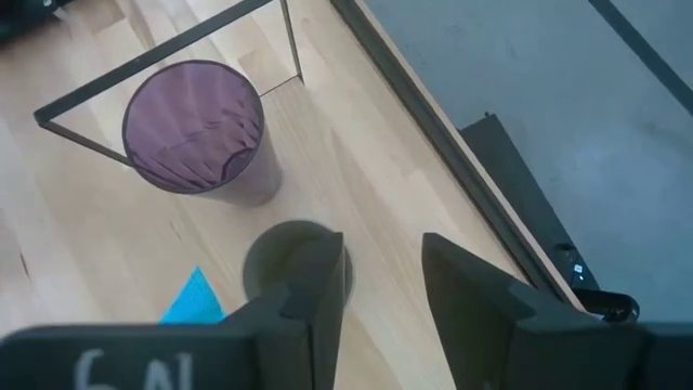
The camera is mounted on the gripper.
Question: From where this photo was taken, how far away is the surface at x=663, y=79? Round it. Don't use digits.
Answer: One hundred thirty-five centimetres.

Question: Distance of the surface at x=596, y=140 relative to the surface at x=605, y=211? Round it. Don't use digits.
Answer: Twenty-seven centimetres.

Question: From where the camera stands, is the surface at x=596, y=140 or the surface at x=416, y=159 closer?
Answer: The surface at x=416, y=159.

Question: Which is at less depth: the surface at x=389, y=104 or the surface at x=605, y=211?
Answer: The surface at x=389, y=104.

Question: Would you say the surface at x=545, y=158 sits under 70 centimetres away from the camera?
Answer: No.

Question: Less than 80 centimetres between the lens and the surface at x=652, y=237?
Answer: No.

